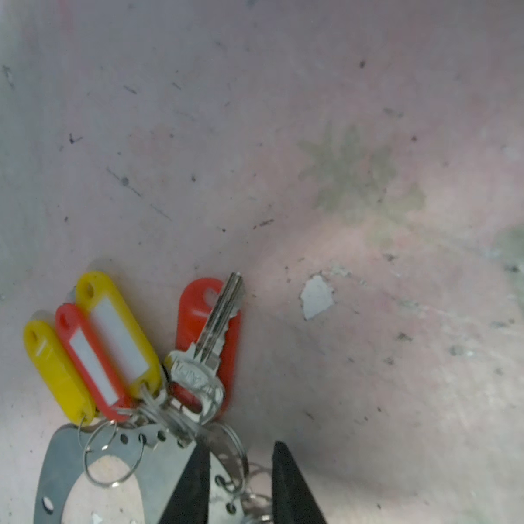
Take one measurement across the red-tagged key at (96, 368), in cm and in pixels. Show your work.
True size ≈ 4.9 cm
Endpoints: (61, 305), (125, 420)
Size in pixels = √((125 - 61)² + (420 - 305)²) = 132 px
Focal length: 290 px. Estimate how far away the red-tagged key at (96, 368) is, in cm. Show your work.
Depth = focal length · true size / size in pixels = 290 · 4.9 / 132 = 10.8 cm
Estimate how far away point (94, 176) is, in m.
0.11
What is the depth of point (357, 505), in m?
0.09
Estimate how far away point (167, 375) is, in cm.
10.8
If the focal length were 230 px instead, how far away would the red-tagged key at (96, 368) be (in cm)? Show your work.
Depth = focal length · true size / size in pixels = 230 · 4.9 / 132 = 8.5 cm
